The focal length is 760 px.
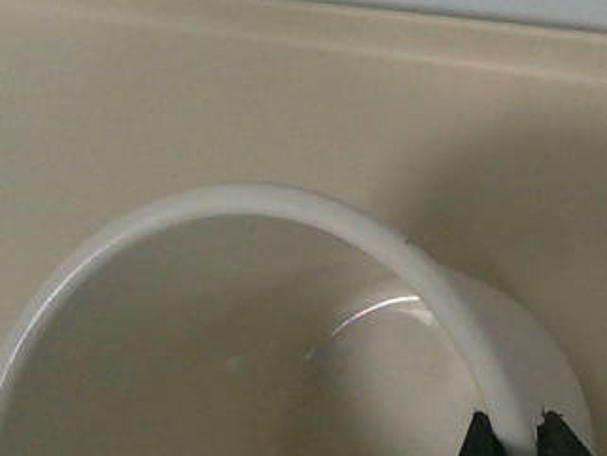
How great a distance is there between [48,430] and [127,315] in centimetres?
2.3

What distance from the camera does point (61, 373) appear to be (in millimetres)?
129

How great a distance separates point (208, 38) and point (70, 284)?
0.143 meters

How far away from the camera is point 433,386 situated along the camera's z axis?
6.51 inches

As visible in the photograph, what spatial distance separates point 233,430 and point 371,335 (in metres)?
0.037

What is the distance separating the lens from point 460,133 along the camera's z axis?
0.659 feet

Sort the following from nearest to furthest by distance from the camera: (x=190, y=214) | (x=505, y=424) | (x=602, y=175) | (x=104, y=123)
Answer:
1. (x=505, y=424)
2. (x=190, y=214)
3. (x=602, y=175)
4. (x=104, y=123)

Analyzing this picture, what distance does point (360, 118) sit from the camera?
21.5 cm

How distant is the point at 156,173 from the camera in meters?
0.242

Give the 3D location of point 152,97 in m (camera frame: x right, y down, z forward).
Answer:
(-0.047, -0.041, 0.250)

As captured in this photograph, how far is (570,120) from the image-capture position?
18.8 centimetres

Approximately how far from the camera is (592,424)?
0.548 ft

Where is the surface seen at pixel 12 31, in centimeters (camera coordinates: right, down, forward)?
(-10.0, -6.9, 28.5)

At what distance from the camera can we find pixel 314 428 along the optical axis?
0.582 ft

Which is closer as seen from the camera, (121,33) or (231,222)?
(231,222)

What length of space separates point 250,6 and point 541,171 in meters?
0.102

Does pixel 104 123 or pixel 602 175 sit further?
pixel 104 123

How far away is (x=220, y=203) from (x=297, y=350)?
0.078 m

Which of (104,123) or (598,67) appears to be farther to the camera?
(104,123)

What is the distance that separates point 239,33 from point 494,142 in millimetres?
90

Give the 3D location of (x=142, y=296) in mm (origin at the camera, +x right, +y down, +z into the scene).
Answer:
(-26, 11, 129)

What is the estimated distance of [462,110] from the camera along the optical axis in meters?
0.202

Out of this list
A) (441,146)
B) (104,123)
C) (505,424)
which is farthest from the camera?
(104,123)
